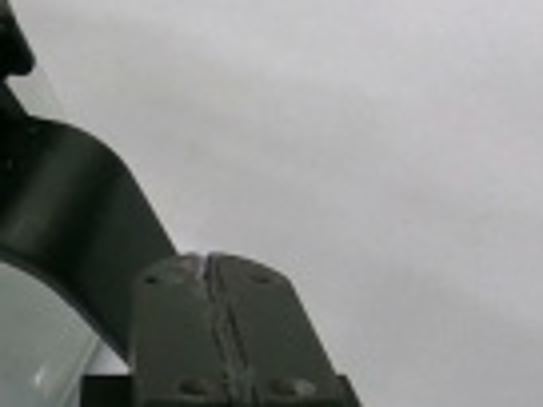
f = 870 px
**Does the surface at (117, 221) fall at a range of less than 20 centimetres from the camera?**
Yes

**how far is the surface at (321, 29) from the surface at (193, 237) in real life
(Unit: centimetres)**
6.4

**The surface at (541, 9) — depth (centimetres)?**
21.0

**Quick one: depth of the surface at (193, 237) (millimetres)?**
187

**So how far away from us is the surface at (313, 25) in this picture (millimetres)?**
218

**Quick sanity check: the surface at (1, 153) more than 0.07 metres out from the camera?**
Yes

